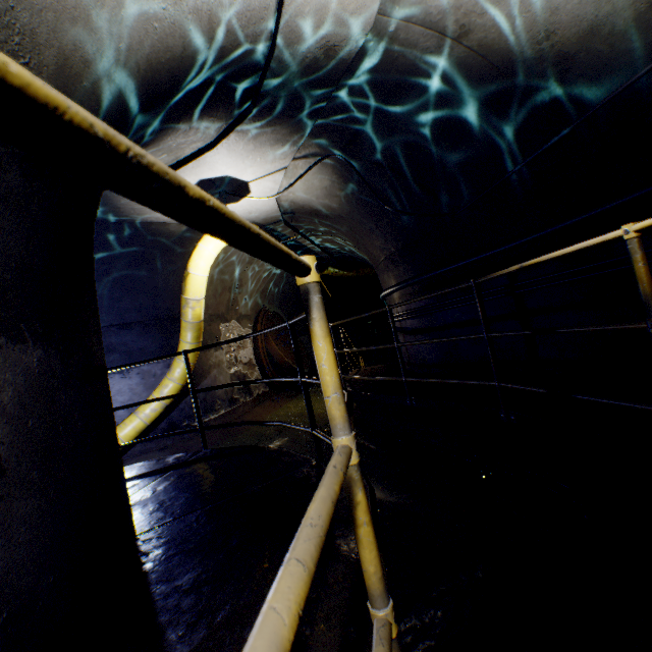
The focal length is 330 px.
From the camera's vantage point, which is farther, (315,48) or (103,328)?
(103,328)

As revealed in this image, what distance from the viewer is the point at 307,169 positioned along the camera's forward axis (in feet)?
16.5

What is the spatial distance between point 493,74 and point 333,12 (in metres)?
1.67

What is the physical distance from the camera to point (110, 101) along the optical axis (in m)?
2.15

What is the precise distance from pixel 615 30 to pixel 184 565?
15.1 feet

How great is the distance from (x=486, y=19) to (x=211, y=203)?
3.88 metres

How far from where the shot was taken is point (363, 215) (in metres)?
5.86

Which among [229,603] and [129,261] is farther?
[129,261]

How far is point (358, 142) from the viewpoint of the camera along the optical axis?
4.59 meters

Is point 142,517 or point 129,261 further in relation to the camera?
point 129,261

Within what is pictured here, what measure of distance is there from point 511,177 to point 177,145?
4.03 metres

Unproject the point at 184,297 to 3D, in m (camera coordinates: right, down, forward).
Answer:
(-2.71, -0.54, 6.26)

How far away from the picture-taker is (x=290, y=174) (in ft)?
18.1

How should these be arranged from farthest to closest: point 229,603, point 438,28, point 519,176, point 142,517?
point 519,176 → point 438,28 → point 142,517 → point 229,603

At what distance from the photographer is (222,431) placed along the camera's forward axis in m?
7.66

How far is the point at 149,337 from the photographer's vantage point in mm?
7172

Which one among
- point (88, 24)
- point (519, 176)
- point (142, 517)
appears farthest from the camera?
point (519, 176)

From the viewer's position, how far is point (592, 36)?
2.56 m

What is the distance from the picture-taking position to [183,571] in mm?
1694

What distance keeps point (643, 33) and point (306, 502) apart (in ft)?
13.3

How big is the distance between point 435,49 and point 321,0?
126cm

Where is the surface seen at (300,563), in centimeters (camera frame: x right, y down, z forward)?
(-4, 32, 44)

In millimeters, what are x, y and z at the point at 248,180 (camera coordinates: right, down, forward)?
(-1256, -2340, 5254)
